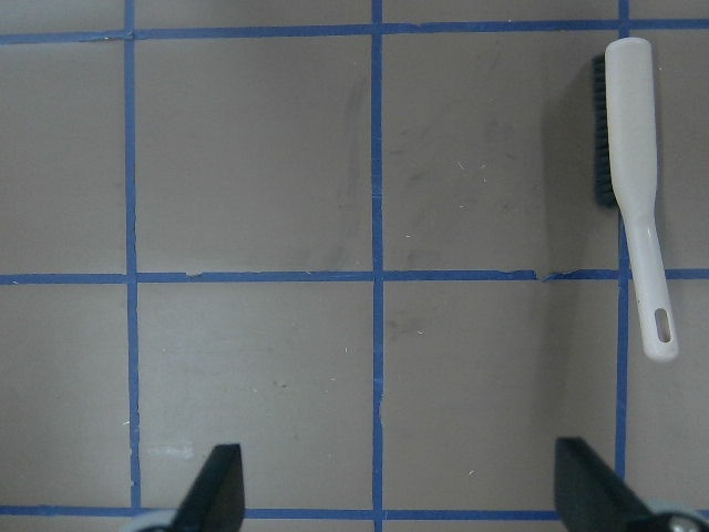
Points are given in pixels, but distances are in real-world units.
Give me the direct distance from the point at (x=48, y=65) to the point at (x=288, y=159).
0.255 m
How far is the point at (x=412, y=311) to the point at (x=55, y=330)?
0.357 m
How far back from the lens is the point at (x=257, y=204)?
0.502 m
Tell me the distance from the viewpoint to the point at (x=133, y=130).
0.503 m
